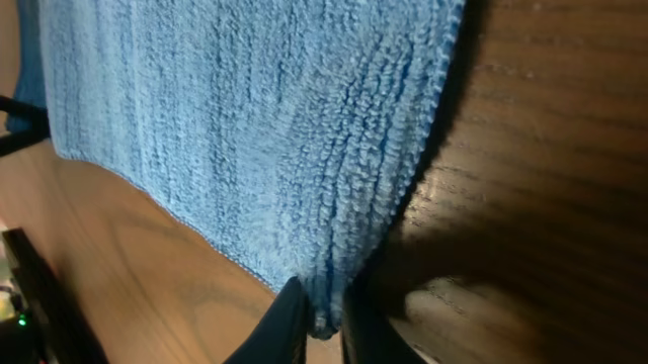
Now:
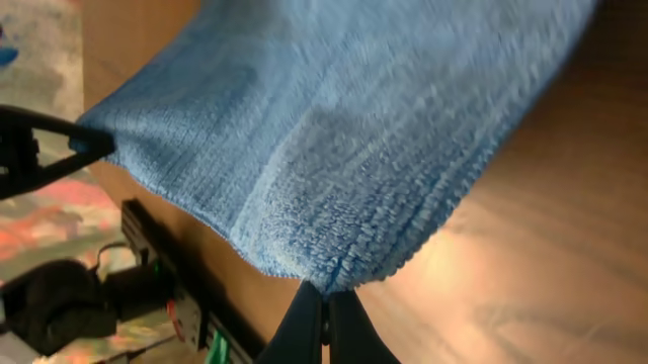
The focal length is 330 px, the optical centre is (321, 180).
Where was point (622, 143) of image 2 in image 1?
[469, 225]
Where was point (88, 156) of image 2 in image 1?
moved
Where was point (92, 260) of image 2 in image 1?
hidden
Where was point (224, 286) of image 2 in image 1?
[101, 341]
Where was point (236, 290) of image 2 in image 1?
[110, 348]
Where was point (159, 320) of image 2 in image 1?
out of view
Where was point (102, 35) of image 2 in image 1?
out of view
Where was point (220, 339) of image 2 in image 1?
out of view
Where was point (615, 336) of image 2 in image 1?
out of view
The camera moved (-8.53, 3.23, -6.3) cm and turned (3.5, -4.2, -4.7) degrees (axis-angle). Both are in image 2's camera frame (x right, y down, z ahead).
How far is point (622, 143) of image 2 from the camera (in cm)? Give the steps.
Match in image 1: (469, 225)
Lens distortion: small
Corrected for the turn = (469, 225) rotated by (-3.5, 4.2, 4.7) degrees = (496, 261)
Disparity in x = 496 − 622 = -126 px
Pixels from centre = 496 − 321 = 175 px
Depth = (focal length × move right − pixels from centre × move ahead) ÷ disparity = (330 × (-8.53) − 175 × (-6.3)) ÷ (-126) = (-2814.9 − (-1102.5)) ÷ (-126) = -1712.4 ÷ (-126) = 13.6 cm
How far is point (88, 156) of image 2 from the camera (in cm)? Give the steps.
Match in image 1: it moved, so can't triangulate
Depth by eye ≈ 23.9 cm
